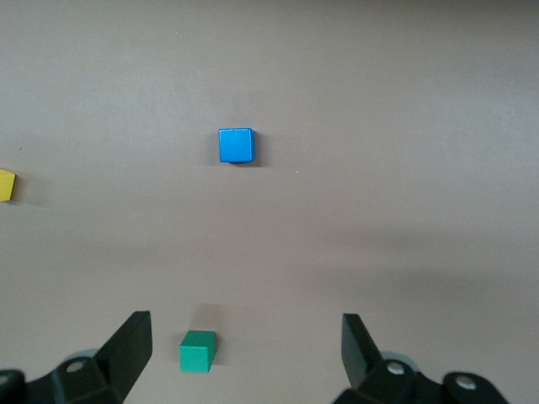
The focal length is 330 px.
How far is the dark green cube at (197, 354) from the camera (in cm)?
53.1
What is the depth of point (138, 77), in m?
0.53
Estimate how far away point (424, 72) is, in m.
0.50
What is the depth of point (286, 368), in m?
0.59
